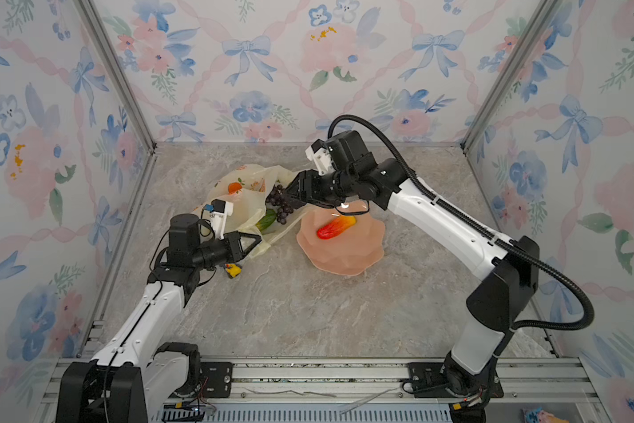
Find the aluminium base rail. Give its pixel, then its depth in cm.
(228, 393), 73.8 cm
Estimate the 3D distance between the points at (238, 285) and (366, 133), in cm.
72.7
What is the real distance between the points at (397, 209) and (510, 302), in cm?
19.8
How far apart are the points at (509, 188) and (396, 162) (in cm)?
69.6
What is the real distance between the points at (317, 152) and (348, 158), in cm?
12.8
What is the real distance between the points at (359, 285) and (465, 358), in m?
0.306
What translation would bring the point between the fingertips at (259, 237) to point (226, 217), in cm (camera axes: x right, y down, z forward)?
-7.0, -5.5, -5.3
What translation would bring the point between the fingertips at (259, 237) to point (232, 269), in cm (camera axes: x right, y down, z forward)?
-8.1, 10.1, 9.2
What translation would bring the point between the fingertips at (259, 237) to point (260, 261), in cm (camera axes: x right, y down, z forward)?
-0.9, 8.9, 13.3
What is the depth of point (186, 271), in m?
0.637
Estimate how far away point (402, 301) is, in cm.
87.9
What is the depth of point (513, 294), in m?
0.440
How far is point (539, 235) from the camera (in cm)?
93.5
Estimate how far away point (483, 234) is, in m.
0.481
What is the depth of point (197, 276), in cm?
66.0
